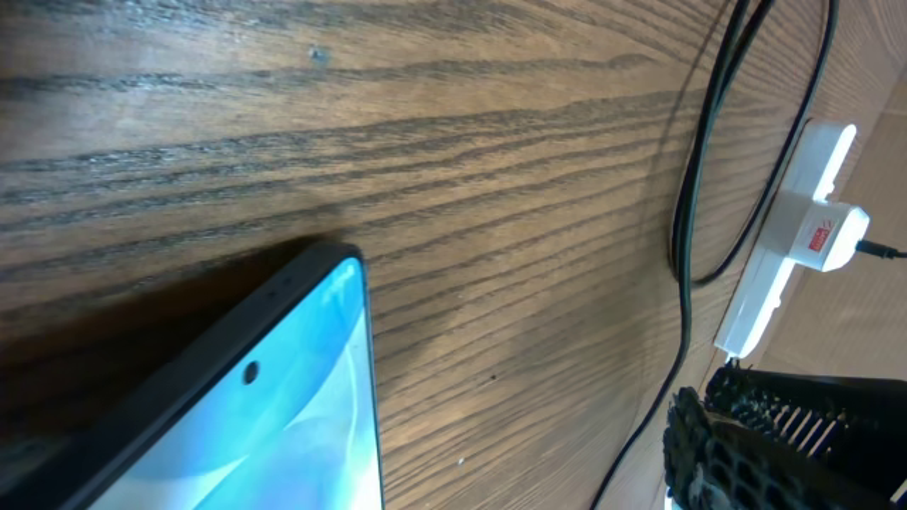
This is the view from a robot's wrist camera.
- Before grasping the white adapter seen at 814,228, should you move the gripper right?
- yes
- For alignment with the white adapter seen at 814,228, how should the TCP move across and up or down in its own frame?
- 271 millimeters right / 61 millimeters down
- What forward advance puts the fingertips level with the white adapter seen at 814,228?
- 247 millimeters
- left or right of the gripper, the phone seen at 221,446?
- left
